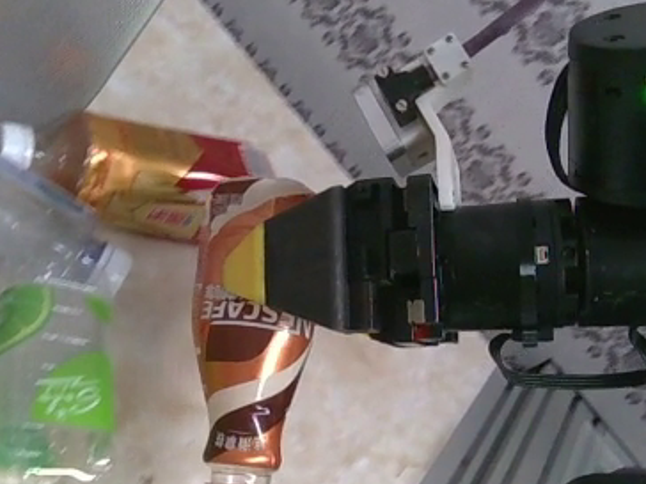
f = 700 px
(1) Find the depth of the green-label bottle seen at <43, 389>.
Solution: 29.7 cm
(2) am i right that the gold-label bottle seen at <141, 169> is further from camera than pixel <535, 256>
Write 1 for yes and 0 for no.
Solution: 1
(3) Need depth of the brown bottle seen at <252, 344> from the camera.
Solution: 30.7 cm
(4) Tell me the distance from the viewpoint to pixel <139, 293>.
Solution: 43.9 cm
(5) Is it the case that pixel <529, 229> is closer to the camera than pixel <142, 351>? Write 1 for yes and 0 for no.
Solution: 1
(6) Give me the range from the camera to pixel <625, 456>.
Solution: 70.5 cm
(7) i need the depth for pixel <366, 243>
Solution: 28.8 cm
